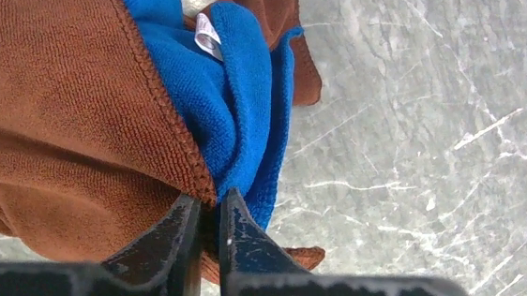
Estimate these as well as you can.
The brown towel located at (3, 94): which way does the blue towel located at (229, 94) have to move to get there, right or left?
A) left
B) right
A

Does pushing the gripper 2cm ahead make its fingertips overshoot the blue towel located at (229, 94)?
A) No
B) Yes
A

